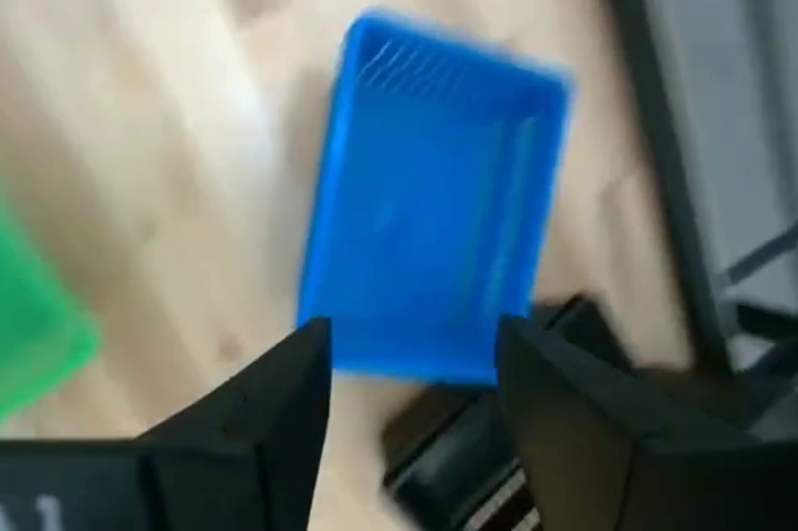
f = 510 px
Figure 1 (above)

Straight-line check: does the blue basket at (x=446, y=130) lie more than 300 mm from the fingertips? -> Nope.
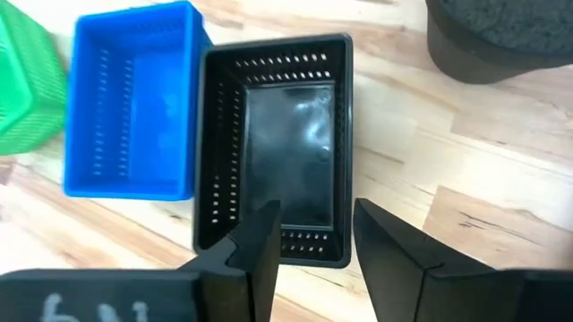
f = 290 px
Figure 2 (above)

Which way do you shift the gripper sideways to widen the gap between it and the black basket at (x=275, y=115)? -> Right.
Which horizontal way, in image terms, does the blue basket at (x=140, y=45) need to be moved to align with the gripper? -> Right.
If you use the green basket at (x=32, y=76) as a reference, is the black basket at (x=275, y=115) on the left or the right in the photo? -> Right.
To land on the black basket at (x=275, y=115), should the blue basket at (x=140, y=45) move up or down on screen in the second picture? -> Down.
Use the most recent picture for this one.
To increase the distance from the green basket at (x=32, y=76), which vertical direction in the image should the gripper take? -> Down.
